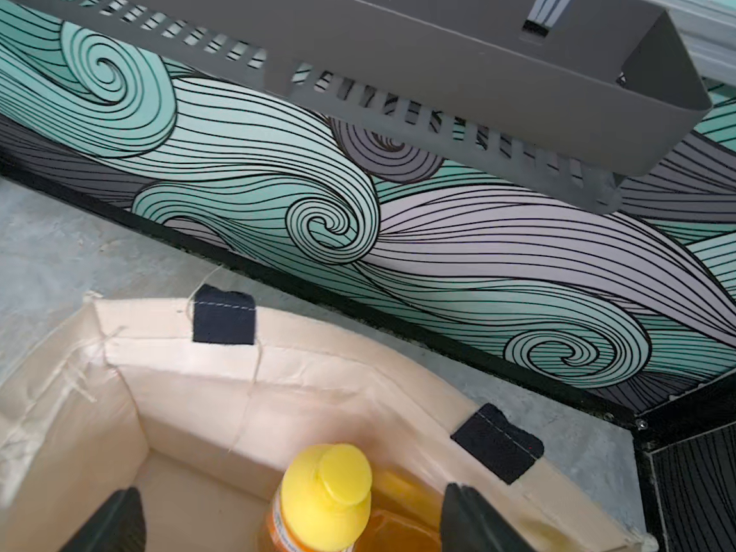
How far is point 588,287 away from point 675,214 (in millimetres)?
108

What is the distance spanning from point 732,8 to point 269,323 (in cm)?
34.8

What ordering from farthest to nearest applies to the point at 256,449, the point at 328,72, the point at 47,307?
the point at 47,307 → the point at 256,449 → the point at 328,72

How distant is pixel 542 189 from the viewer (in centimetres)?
27.1

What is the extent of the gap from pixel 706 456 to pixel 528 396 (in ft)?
0.615

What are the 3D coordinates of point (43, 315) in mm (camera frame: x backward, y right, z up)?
(-436, -375, -43)

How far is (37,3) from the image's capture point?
0.222 meters

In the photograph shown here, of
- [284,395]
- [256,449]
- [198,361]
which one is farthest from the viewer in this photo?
[256,449]

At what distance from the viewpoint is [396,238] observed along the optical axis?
1.737ft

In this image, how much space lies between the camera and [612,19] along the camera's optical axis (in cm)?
30.9

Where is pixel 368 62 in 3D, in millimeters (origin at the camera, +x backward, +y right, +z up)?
(-221, -2, 101)

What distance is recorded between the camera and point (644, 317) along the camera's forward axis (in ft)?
1.757

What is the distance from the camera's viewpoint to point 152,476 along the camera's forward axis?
38.1 centimetres

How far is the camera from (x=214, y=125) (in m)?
0.464

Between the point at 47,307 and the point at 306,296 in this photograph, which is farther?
the point at 306,296

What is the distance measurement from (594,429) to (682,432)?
0.100 m

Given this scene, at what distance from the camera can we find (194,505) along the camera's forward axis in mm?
383

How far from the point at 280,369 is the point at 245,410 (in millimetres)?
61

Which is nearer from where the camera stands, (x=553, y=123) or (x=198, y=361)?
(x=553, y=123)

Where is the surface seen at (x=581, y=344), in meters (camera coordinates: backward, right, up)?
(-0.586, 0.248, -0.077)

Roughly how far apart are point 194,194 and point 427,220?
296 millimetres

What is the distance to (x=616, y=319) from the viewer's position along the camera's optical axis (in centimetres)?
54.7

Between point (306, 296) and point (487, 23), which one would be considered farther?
point (306, 296)
